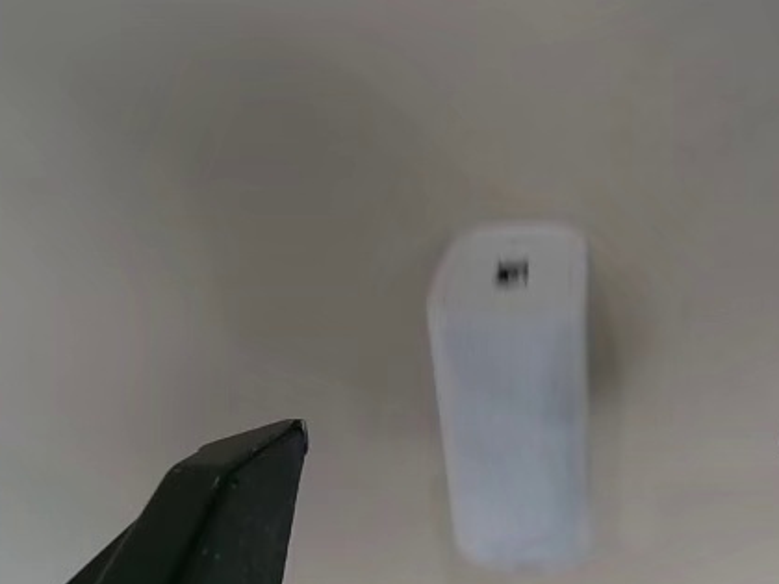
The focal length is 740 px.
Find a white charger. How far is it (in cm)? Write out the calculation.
Location: (514, 395)
Opposite edges: (437, 397), (587, 396)
Apparent size = √((587 - 437)² + (397 - 396)²) = 150 px
Real size ≈ 2.5 cm
Distance = focal length · real size / apparent size = 740 · 2.5 / 150 = 12.3 cm
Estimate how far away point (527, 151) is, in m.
0.117
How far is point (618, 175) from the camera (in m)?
0.118
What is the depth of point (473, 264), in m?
0.122
